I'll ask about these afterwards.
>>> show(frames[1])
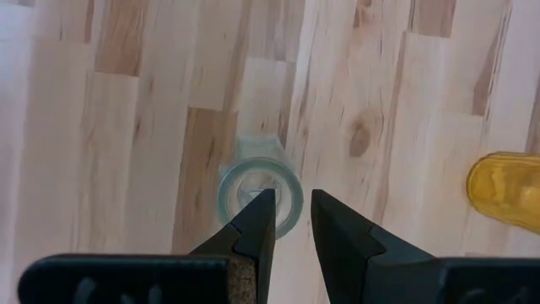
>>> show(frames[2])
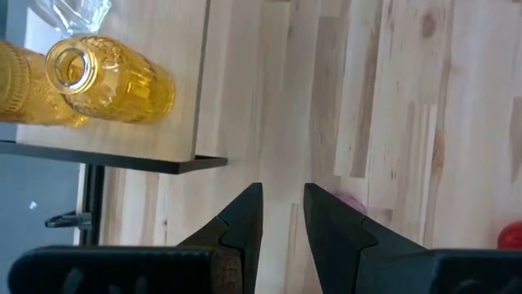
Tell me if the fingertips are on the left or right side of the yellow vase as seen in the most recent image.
Right.
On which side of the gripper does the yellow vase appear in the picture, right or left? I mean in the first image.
Right.
